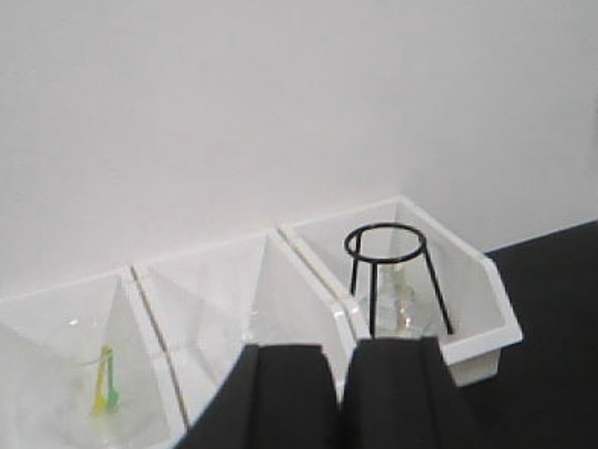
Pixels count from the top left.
What is the depth value of the spot at pixel [585, 107]?
(A) 93.4 centimetres
(B) 144.1 centimetres
=> A
Is the spot at pixel [128, 428] nearer to the camera than the spot at pixel [434, 197], or the other way round?
(A) the spot at pixel [434, 197]
(B) the spot at pixel [128, 428]
=> B
For this image, is the spot at pixel [448, 332] less than 40 centimetres away from the camera?
(A) No
(B) Yes
=> A
The spot at pixel [181, 66] — depth?
(A) 40.0 centimetres
(B) 72.8 centimetres
=> B
Depth check: which is nearer the camera, the spot at pixel [98, 297] or the spot at pixel [376, 445]?
(A) the spot at pixel [98, 297]
(B) the spot at pixel [376, 445]
=> B
how far the spot at pixel [128, 428] from the spot at pixel [181, 66]
(A) 72.5 centimetres
(B) 34.4 centimetres
(C) 16.3 centimetres
=> B
